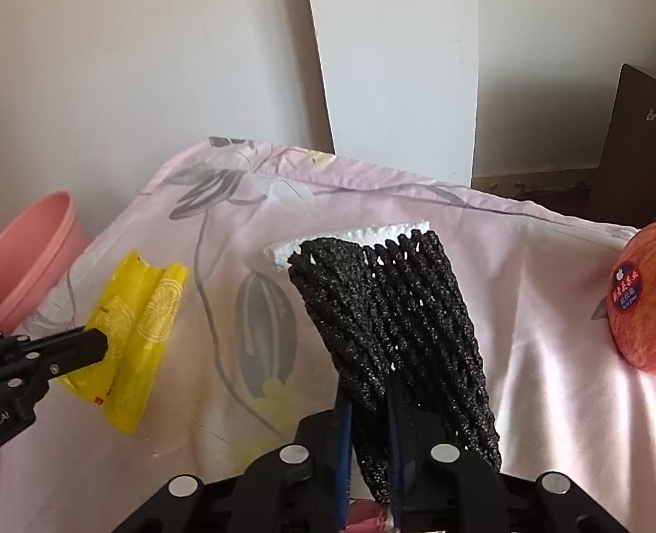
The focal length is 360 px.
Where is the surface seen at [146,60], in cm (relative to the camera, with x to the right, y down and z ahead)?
(-35.5, -39.3, 54.6)

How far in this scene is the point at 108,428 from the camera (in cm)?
17.6

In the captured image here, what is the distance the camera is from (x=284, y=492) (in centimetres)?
6.3

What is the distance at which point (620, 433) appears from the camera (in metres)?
0.118

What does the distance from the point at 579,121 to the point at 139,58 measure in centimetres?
115.2

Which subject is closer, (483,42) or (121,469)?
(121,469)

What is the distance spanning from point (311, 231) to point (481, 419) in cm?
18.3

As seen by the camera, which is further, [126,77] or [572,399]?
[126,77]

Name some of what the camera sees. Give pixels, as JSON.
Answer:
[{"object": "black foam net", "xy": [395, 327]}]

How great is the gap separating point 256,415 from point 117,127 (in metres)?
0.713

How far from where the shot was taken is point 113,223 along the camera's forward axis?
0.328 m

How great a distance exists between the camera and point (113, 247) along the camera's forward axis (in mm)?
300

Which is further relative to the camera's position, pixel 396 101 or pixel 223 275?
pixel 396 101

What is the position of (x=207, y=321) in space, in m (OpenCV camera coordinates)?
(-0.078, 0.034, 0.222)

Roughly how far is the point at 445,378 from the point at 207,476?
0.415 ft

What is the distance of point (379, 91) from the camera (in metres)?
0.553

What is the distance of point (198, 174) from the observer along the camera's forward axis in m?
0.352

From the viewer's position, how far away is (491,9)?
622mm
